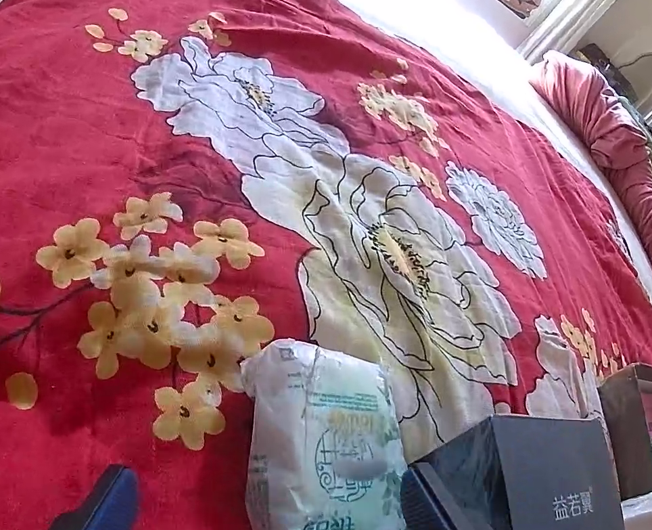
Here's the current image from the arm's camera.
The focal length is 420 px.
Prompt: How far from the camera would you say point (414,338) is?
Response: From the lens, point (414,338) is about 18.7 centimeters away.

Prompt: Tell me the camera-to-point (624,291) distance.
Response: Point (624,291) has a depth from the camera of 40.7 centimeters.

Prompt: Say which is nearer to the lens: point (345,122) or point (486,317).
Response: Of point (345,122) and point (486,317), the one in front from the camera's view is point (486,317).

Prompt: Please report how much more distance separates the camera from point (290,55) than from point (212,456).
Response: The front-to-back separation from point (212,456) back to point (290,55) is 19.7 centimeters.

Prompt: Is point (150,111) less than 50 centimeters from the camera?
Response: yes

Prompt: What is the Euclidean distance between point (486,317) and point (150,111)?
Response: distance from point (486,317) to point (150,111) is roughly 21.7 centimeters

